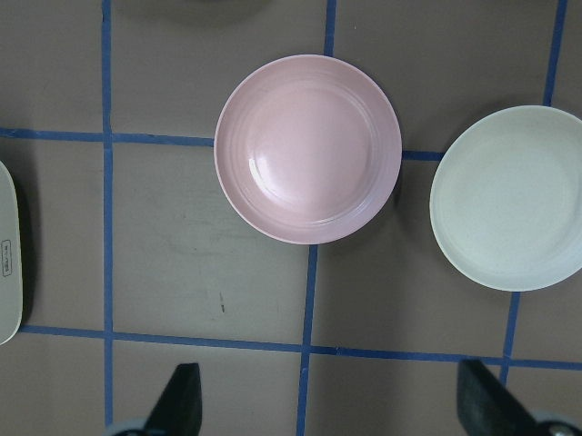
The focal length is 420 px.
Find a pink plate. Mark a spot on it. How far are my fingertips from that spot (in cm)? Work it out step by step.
Where the fingertips would meet: pixel (326, 370), depth ≈ 16.0 cm
Pink plate: pixel (307, 147), depth ≈ 47.6 cm
Forward = object depth − fingertip depth = 47.6 − 16.0 = 31.6 cm
Right of the fingertips ≈ 0.3 cm
Down from the fingertips ≈ -13.7 cm
Distance = √(forward² + right² + down²) = √(31.6² + 0.3² + (-13.7)²) = 34.4 cm
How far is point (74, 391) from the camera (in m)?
0.532
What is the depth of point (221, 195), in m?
0.489
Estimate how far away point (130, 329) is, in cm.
51.7
